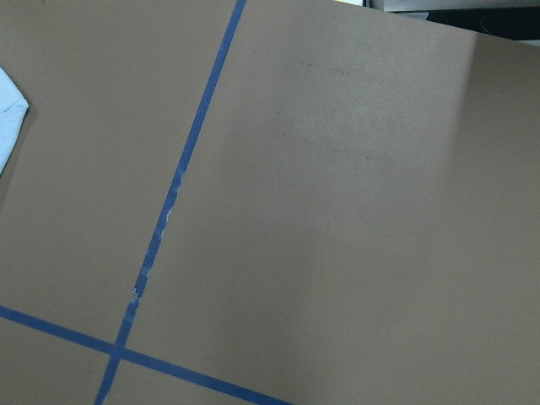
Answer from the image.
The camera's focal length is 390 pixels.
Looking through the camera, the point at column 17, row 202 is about 39.4 cm away.
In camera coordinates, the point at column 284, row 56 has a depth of 40.7 cm.
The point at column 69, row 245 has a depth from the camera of 38.4 cm.
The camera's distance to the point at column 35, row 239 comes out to 38.7 cm.
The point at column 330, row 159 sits 38.5 cm from the camera.
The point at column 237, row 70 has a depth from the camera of 40.7 cm.
